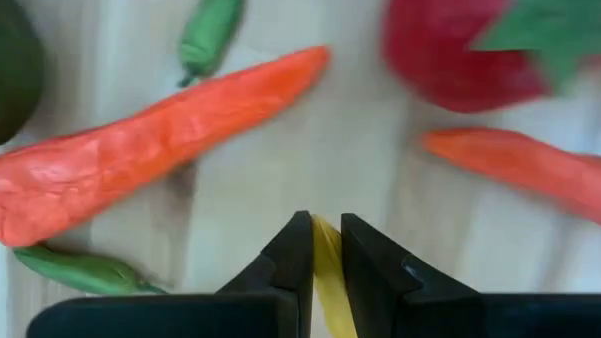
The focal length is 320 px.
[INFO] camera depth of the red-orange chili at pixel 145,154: 12cm
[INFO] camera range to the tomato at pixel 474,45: 9cm
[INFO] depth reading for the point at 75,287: 14cm
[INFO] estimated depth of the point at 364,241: 8cm
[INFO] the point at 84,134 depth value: 12cm
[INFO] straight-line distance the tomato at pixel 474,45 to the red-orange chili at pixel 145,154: 11cm
